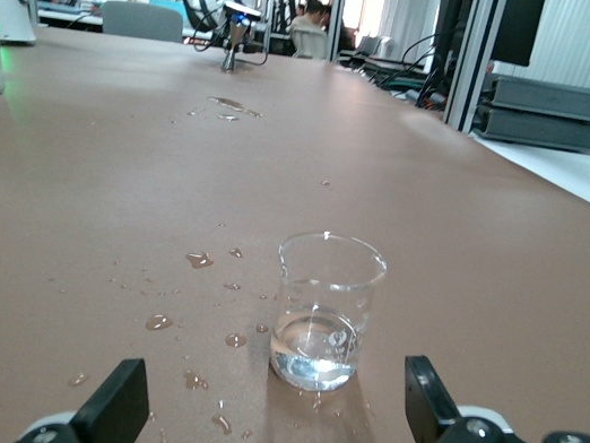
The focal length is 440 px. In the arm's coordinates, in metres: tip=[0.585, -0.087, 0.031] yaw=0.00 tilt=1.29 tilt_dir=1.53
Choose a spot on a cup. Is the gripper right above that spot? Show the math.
Cup: pixel (332, 271)
Going straight down, the gripper lands at: (264, 440)
Gap right in the image ≈ 0.024 m
Gap up in the image ≈ 0.063 m
Image right, in the arm's axes = (cos(yaw), sin(yaw)) = (cos(0.00), sin(0.00)) = (1.000, 0.000)
Image up, in the arm's axes = (-sin(yaw), cos(yaw)) = (0.000, 1.000)
Move = gap right × image right + gap up × image up = 0.024 × (1.000, 0.000) + 0.063 × (0.000, 1.000) = (0.024, 0.063) m
Goal = tip + move = (0.585, -0.087) + (0.024, 0.063) = (0.609, -0.024) m
Distance to move = √(0.024² + 0.063²) = 0.067 m
Lined up (within 0.02 m)? 0.067 ≥ 0.02, so no
